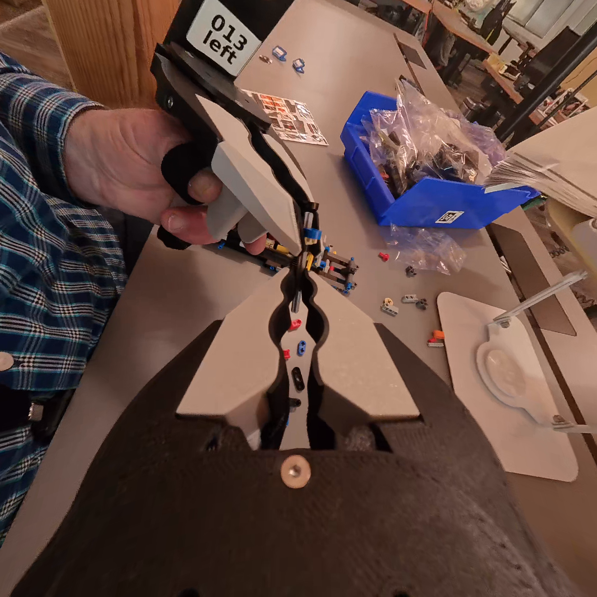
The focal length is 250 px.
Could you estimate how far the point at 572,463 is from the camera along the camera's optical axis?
30.1 centimetres

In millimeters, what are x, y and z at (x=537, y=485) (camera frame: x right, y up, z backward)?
(265, -207, -277)

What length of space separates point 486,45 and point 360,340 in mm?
4720

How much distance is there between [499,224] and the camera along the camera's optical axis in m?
0.558

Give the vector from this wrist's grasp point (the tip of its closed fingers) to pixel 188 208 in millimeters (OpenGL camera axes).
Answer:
(-81, 50, -29)

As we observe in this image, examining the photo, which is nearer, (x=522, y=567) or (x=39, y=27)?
(x=522, y=567)

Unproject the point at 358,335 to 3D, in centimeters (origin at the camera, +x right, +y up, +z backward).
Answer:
(2.1, -1.3, -8.9)

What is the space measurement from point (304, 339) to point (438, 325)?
0.203 meters

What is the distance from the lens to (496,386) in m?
0.317

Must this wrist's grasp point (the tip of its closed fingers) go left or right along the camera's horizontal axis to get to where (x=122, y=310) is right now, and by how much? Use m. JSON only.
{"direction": "left", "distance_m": 0.164}

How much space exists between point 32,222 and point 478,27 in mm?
5855

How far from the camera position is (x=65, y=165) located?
0.190 metres

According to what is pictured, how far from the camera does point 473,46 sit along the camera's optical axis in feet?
10.503

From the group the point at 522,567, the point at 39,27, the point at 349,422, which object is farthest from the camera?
the point at 39,27

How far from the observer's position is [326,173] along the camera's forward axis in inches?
17.54

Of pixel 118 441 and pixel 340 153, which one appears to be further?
pixel 340 153

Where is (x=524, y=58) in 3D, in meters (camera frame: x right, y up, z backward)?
(3.515, 3.728, -3.898)

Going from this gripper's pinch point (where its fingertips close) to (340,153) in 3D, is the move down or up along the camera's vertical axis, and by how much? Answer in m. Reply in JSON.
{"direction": "up", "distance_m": 0.272}

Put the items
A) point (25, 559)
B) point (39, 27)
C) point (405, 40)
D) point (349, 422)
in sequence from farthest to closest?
1. point (39, 27)
2. point (405, 40)
3. point (25, 559)
4. point (349, 422)

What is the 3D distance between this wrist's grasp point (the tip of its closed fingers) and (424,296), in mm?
285

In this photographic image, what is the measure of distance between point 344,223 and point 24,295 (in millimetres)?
359

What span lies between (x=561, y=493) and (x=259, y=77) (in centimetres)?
83.4

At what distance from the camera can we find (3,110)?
17.5 cm

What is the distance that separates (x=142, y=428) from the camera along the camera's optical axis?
60mm

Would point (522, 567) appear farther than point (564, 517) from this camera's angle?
No

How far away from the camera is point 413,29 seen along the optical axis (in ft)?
9.633

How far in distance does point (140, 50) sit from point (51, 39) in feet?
6.801
